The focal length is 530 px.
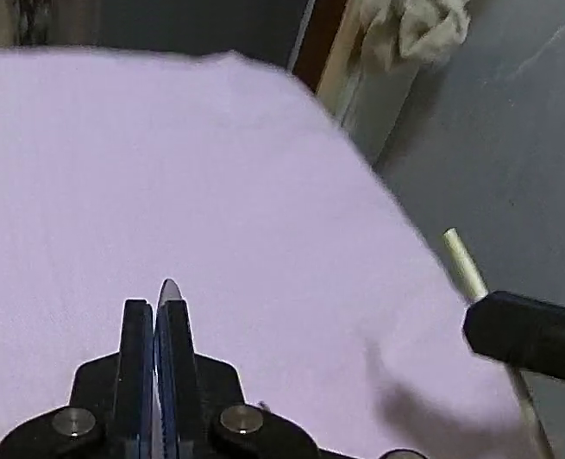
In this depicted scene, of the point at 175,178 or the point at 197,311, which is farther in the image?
the point at 175,178

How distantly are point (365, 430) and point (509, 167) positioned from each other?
63.0cm

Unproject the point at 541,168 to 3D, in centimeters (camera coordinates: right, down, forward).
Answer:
(37.2, -7.4, 68.6)

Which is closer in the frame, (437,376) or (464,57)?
(437,376)

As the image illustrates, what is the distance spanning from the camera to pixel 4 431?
15.5 centimetres

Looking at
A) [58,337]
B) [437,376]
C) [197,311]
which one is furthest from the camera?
[437,376]

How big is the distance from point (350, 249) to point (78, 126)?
165 millimetres

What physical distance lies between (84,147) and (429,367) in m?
0.210

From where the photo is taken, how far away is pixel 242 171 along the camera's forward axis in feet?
0.989

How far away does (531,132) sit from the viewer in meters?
0.693

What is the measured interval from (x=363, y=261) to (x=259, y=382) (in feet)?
0.332

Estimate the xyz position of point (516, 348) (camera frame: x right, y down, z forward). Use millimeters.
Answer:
(71, 36, 146)

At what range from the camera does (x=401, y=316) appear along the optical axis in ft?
0.875

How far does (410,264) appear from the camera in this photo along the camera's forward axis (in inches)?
11.77

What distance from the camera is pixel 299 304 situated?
0.816ft

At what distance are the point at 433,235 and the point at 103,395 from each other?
86.0 cm

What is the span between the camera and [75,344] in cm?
19.0

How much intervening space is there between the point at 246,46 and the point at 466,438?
1095 millimetres

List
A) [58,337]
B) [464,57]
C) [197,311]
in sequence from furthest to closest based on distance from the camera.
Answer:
[464,57], [197,311], [58,337]

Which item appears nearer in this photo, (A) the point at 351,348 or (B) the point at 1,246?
(B) the point at 1,246

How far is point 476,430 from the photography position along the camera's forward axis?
0.229 meters

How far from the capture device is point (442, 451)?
21.5cm

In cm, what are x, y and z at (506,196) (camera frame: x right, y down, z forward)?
(34.0, -4.1, 74.7)
